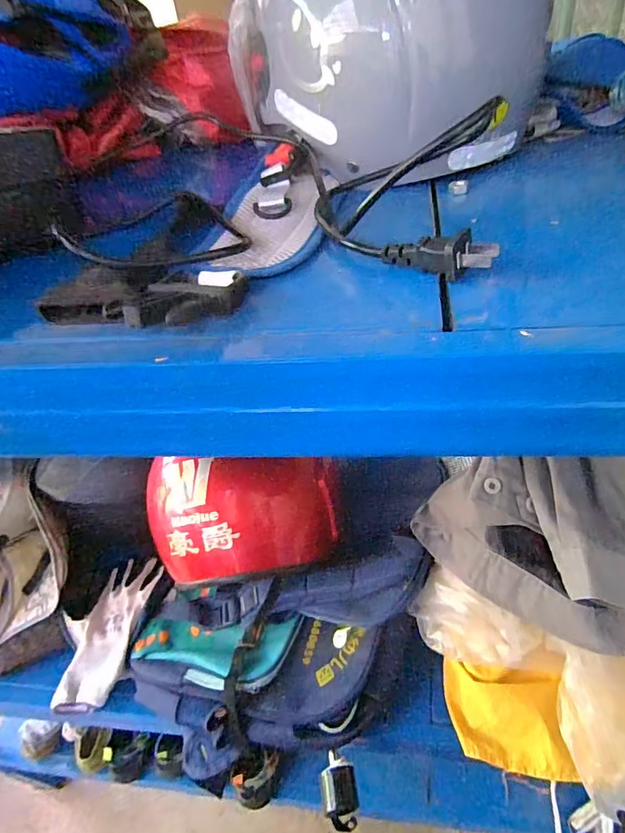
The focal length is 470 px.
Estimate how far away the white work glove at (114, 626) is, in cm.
63.9
